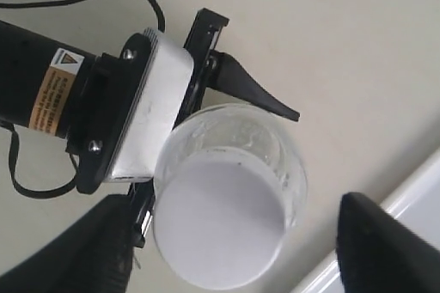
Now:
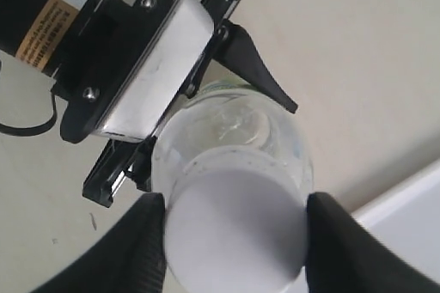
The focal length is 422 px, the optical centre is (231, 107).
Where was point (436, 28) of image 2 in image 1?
[421, 6]
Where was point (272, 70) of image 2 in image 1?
[272, 83]
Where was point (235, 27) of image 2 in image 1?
[221, 55]
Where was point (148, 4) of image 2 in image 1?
[129, 56]
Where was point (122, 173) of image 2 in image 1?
[148, 213]
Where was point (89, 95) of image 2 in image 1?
[94, 148]
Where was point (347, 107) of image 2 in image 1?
[352, 102]
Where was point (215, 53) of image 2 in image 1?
[207, 82]
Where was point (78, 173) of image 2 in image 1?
hidden
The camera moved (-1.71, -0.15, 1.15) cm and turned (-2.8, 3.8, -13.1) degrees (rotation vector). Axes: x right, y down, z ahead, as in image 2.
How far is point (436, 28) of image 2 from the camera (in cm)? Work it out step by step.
Match in image 1: (421, 6)
Lens distortion: small
Corrected for the turn = (421, 6) rotated by (2.8, -3.8, 13.1) degrees = (410, 29)
Parallax in x = 410 - 436 = -26 px
Pixels from centre = 410 - 231 = 179 px
Depth = (focal length * move right - pixels from centre * move ahead) / parallax = (422 * (-1.71) - 179 * 1.15) / (-26) = (-721.62 - 205.85) / (-26) = -927.47 / (-26) = 35.7 cm
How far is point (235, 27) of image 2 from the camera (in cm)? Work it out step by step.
Match in image 1: (221, 55)
Lens distortion: small
Corrected for the turn = (221, 55) rotated by (2.8, -3.8, 13.1) degrees = (208, 30)
Parallax in x = 208 - 235 = -27 px
Pixels from centre = 208 - 231 = -23 px
Depth = (focal length * move right - pixels from centre * move ahead) / parallax = (422 * (-1.71) - (-23) * 1.15) / (-27) = (-721.62 - (-26.45)) / (-27) = -695.17 / (-27) = 25.7 cm
